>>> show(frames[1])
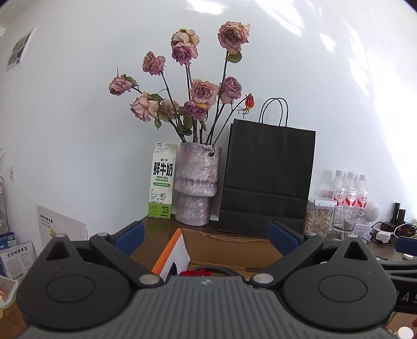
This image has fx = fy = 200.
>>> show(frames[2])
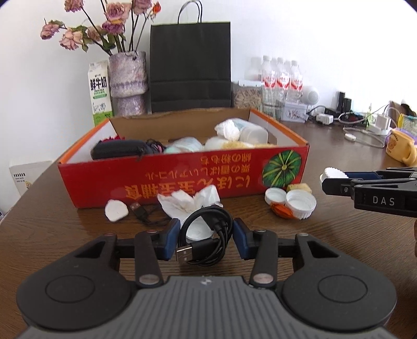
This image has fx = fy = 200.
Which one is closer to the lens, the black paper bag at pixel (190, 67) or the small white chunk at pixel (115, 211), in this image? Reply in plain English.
Pretty sure it's the small white chunk.
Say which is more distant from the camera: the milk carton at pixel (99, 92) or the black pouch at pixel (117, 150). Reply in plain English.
It would be the milk carton.
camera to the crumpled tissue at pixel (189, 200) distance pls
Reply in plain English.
Its depth is about 19.9 centimetres.
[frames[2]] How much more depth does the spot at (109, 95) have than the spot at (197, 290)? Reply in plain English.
Just about 50.6 centimetres.
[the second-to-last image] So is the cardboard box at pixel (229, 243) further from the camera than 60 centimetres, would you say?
nope
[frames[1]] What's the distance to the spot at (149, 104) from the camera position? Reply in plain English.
It's 44.0 centimetres away.
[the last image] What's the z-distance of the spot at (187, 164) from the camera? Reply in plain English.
It's about 21.2 centimetres away.
